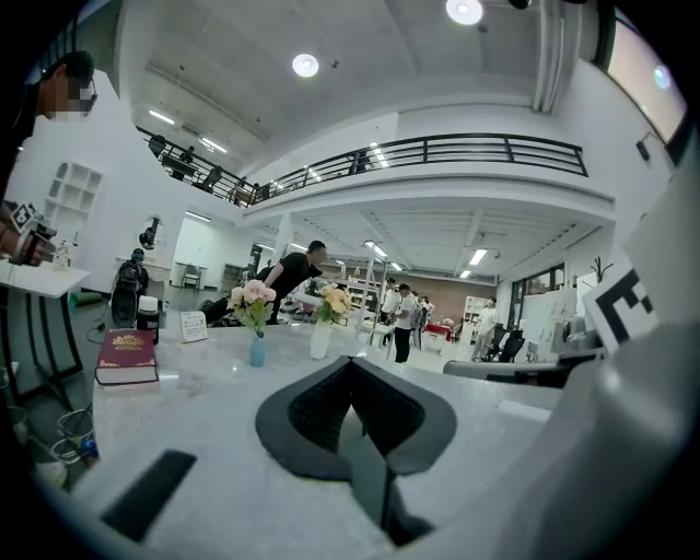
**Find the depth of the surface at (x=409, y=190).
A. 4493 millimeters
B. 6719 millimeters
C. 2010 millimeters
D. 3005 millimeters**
C

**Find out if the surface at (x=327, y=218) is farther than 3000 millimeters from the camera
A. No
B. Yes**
B

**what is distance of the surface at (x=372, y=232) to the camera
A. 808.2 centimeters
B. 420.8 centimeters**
B

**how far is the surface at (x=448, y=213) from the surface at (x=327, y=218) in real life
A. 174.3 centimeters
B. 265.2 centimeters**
B

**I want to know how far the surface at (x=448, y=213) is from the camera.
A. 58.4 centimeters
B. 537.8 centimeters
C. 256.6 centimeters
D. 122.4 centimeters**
C

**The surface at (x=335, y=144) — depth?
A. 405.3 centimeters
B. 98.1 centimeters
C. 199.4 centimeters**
A

